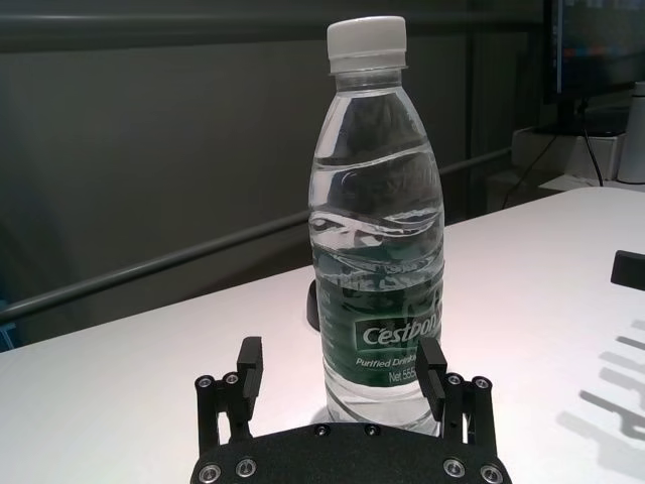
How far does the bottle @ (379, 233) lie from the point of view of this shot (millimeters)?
~165 mm

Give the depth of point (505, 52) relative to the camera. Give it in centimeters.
~128.1 cm

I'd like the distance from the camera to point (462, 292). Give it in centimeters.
~39.5 cm

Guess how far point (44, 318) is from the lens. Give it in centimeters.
~77.2 cm

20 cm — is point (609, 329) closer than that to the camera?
No

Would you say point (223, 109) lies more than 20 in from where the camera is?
Yes

